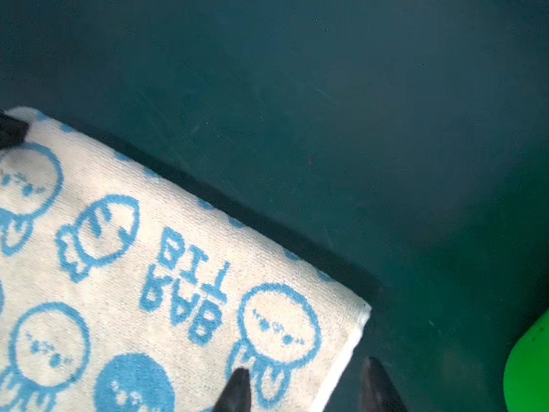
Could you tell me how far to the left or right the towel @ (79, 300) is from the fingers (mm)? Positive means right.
-123
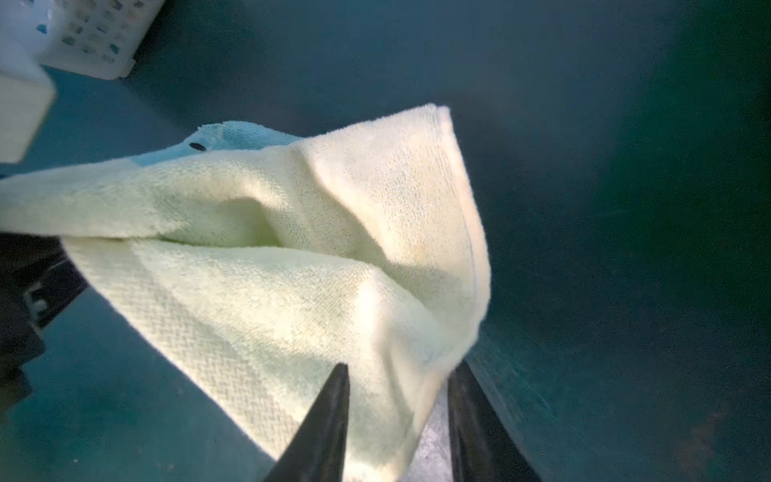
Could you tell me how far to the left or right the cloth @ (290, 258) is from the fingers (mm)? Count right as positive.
-44
